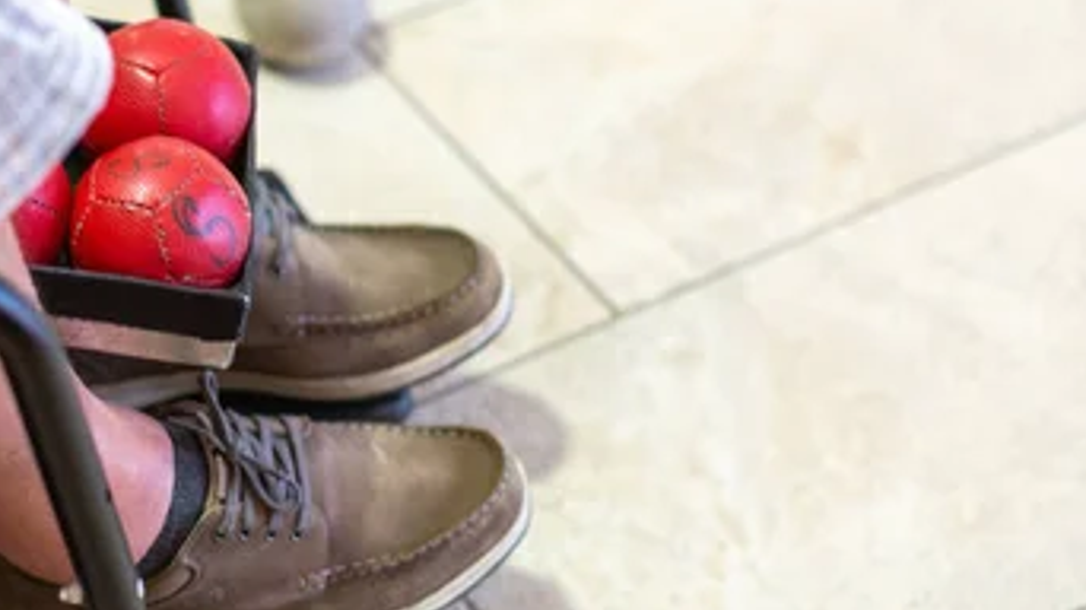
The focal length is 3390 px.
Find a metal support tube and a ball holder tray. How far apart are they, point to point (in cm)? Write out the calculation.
Metal support tube: pixel (77, 516), depth ~ 141.0 cm
Ball holder tray: pixel (154, 300), depth ~ 160.3 cm
Difference across the image ~ 9.1 cm
Depth difference = 160.3 - 141.0 = 19.3 cm
Distance = sqrt(difference across the image**2 + depth difference**2) = sqrt(9.1**2 + 19.3**2) = 21.3 cm
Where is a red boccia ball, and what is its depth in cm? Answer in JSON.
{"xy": [160, 214], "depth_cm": 163.7}
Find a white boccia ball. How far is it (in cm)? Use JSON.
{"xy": [303, 1], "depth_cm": 199.8}
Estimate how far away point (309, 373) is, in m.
1.809
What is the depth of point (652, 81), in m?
2.045
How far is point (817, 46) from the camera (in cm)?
206.6
